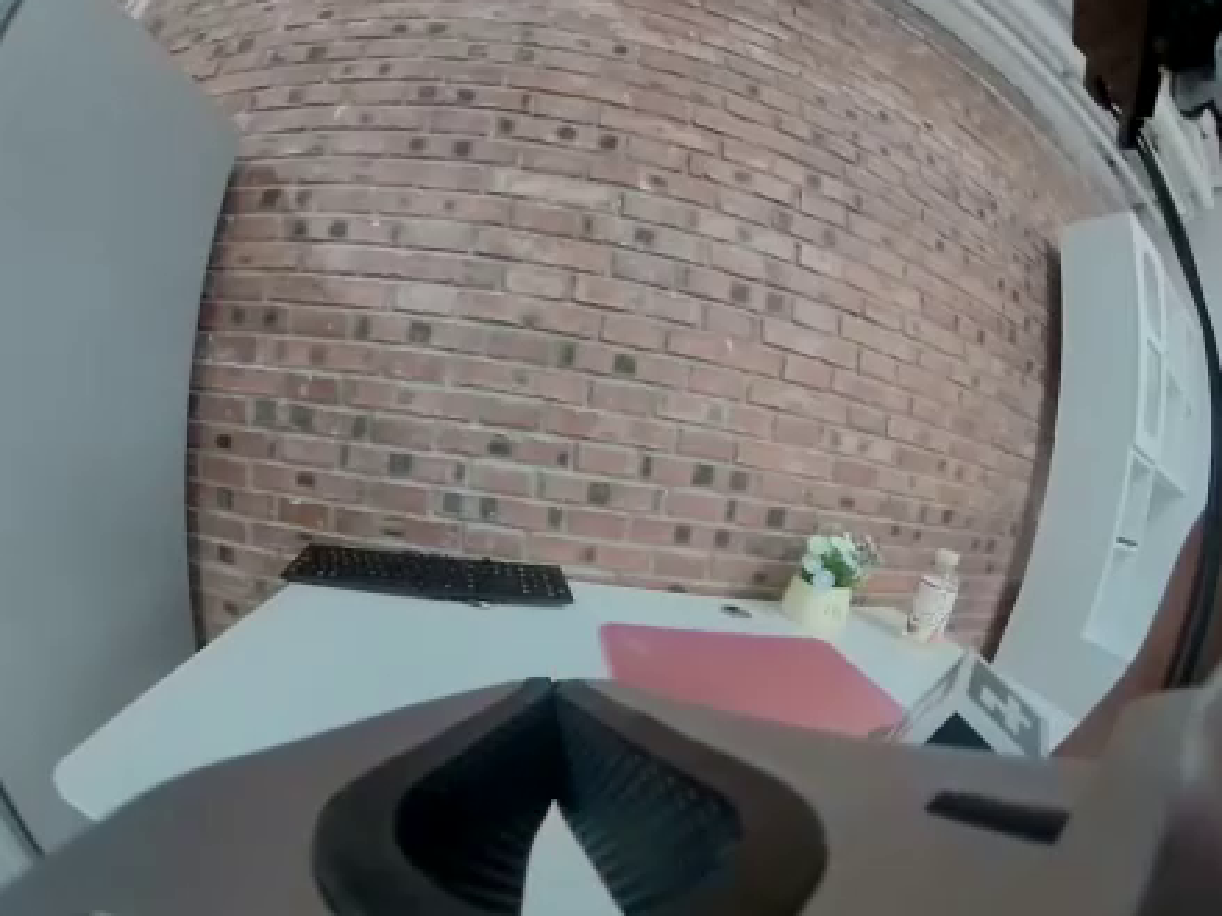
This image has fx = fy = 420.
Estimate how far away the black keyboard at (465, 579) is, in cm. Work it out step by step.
True span ≈ 43.1 cm
Edges: (294, 562), (569, 590)
Apparent span = sqrt((569 - 294)^2 + (590 - 562)^2) = 276 px
Distance from the camera = focal length * true span / apparent span = 420 * 43.1 / 276 = 65.6 cm
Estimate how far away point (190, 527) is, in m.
0.703
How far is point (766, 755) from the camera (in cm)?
6.4
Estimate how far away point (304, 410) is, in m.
0.689
